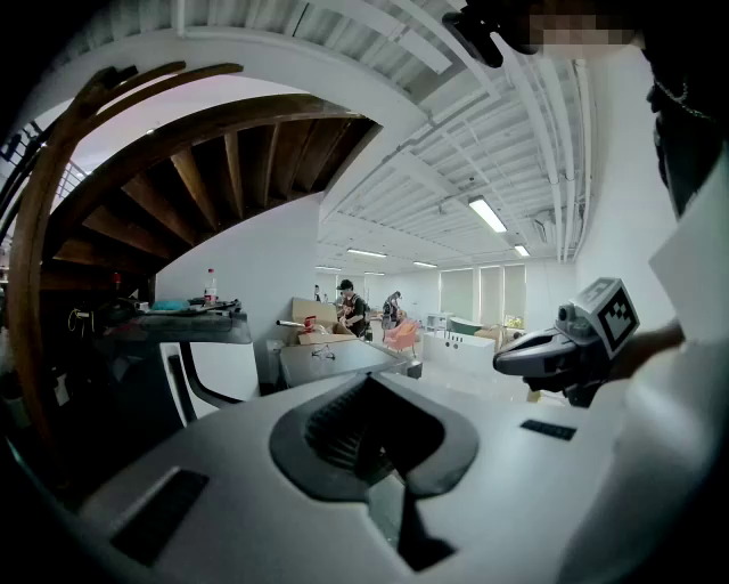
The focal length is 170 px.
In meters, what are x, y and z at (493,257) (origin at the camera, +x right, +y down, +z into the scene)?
(4.328, -1.109, 4.871)

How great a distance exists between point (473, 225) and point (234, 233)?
395.6 centimetres

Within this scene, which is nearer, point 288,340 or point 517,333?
point 288,340

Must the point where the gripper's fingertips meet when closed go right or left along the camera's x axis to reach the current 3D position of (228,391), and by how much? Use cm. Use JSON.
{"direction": "left", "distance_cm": 55.8}

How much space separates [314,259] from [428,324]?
18.678 ft

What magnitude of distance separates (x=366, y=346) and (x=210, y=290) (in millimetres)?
1025

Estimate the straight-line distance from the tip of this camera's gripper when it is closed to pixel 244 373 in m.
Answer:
0.78

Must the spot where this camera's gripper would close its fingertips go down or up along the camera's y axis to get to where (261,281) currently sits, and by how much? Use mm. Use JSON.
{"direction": "up", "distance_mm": 158}

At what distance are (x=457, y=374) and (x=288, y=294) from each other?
335.9 cm

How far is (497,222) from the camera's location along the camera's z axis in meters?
2.04

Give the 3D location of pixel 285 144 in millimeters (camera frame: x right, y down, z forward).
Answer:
(-579, -1077, 968)

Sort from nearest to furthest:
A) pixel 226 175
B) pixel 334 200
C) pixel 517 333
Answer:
pixel 226 175
pixel 334 200
pixel 517 333

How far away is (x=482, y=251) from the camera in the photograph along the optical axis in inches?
178.60

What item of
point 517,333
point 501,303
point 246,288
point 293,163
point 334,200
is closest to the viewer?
point 293,163

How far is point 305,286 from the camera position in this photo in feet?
6.94

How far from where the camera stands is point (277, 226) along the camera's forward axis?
1.83 meters

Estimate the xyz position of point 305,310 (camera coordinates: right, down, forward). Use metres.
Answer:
(-0.699, 0.246, 1.988)

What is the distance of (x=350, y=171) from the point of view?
1.52 meters

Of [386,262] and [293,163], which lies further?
[386,262]

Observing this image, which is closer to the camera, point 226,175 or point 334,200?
point 226,175

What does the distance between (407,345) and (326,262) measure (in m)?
3.56

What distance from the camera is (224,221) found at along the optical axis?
1.43 meters

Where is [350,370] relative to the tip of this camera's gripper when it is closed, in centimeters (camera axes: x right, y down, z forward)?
(-7.3, 32.2, 65.1)

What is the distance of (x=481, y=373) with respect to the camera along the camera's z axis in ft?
9.11

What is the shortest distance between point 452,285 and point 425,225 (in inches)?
149.15

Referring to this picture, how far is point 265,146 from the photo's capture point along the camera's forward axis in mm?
817

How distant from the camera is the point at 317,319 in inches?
79.16
